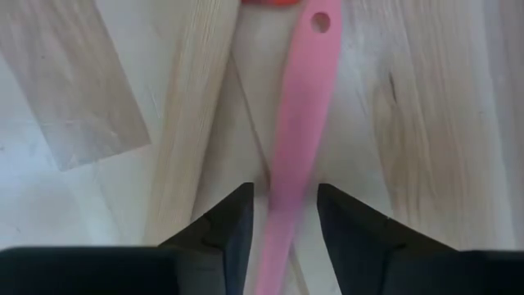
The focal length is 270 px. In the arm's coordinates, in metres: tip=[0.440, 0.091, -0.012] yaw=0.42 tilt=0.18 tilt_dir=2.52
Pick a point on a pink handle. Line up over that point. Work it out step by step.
Pink handle: at (282, 221)
Spot straight below the gripper: (287, 193)
Offset right in the picture ≈ -0.001 m
Offset up in the picture ≈ -0.013 m
Picture right, in the arm's axes = (cos(yaw), sin(yaw)) = (cos(0.42), sin(0.42)) = (0.913, 0.408)
Picture up, in the arm's axes = (-sin(yaw), cos(yaw)) = (-0.408, 0.913)
Move = offset right × picture right + offset up × picture up = -0.001 × (0.913, 0.408) + (-0.013) × (-0.408, 0.913) = (0.004, -0.012) m
Goal = tip + move = (0.440, 0.091) + (0.004, -0.012) = (0.444, 0.079) m
Distance to move = √(0.004² + (-0.012)²) = 0.013 m
Lined up already (within 0.02 m)? 0.013 < 0.02, so yes
